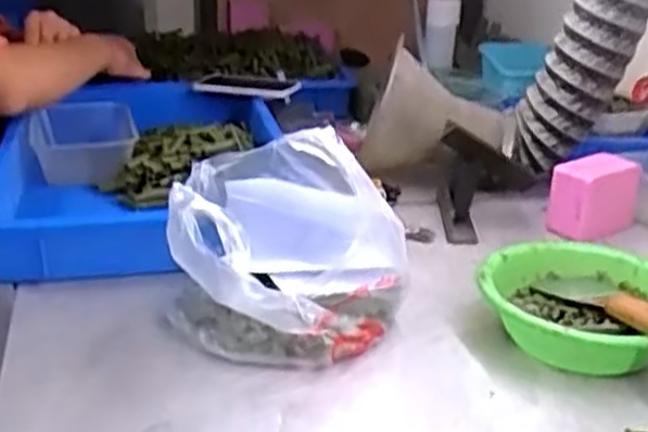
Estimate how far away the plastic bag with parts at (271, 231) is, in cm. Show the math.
Edges: (166, 237), (406, 237)
Real size ≈ 21.9 cm
Apparent size = 406 − 166 = 240 px
Focal length ≈ 810 px
Depth = focal length × real size ÷ apparent size = 810 × 21.9 ÷ 240 = 73.9 cm
